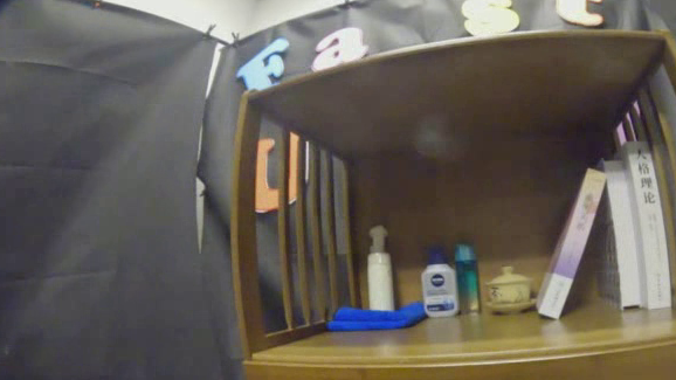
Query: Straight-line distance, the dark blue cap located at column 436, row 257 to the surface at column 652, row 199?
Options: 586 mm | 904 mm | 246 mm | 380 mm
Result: 380 mm
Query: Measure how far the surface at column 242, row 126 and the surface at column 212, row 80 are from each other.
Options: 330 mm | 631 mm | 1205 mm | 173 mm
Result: 1205 mm
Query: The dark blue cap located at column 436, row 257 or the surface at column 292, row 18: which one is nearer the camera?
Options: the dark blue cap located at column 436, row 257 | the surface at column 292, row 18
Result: the dark blue cap located at column 436, row 257
